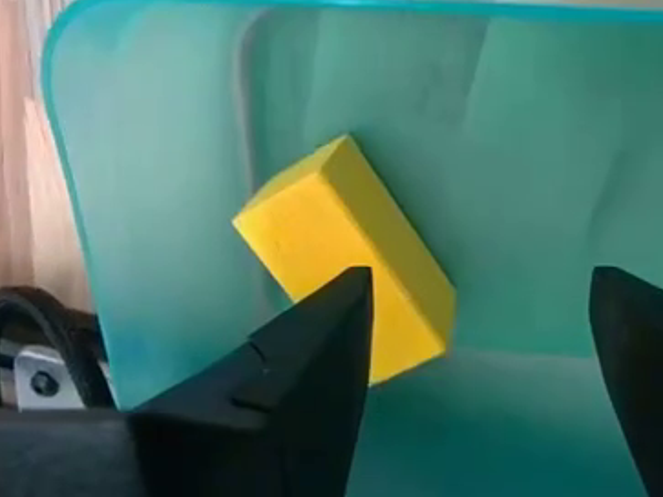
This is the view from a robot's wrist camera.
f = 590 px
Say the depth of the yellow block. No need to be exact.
I'd say 15 cm.
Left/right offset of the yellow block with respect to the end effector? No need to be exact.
Maybe 4 cm to the left.
